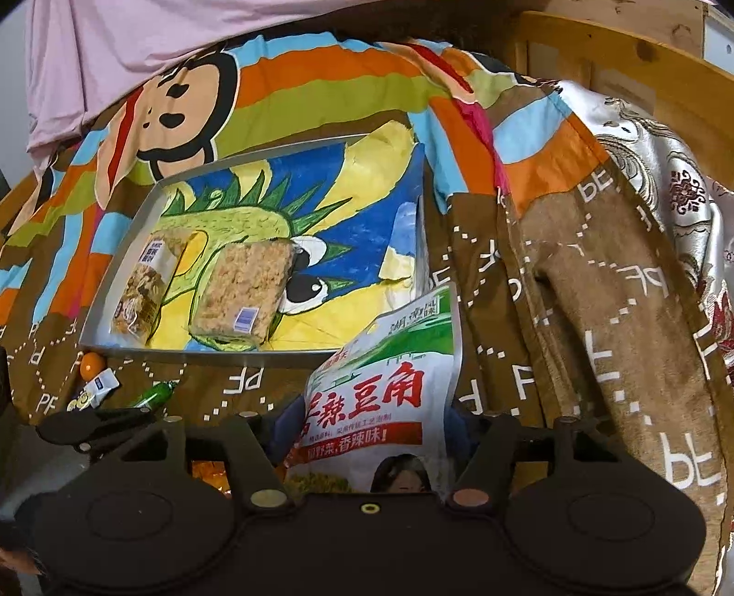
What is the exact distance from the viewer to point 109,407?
24.7 cm

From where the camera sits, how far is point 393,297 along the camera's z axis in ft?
0.838

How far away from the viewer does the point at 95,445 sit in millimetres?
136

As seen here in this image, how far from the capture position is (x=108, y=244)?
0.350 metres

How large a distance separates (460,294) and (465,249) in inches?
1.42

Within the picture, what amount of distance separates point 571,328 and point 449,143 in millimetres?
236

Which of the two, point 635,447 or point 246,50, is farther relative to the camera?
point 246,50

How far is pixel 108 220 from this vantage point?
1.179 ft

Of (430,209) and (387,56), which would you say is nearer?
(430,209)

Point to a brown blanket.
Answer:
(597, 321)

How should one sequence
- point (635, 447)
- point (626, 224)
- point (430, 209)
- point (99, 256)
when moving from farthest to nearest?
point (99, 256) > point (430, 209) > point (626, 224) > point (635, 447)

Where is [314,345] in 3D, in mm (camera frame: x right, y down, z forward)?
(-39, 36, 254)

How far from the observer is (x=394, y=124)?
32.9 cm

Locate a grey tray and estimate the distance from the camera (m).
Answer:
[136,238], 0.372 m

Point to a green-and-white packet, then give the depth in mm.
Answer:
(389, 367), 121 mm

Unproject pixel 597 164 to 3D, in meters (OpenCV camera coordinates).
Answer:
(0.183, -0.109, 0.216)

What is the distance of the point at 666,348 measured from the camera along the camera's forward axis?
11.8cm

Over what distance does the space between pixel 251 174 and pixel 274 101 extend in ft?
0.402

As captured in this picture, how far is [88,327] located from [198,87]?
1.345 ft

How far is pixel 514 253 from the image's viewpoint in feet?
0.734
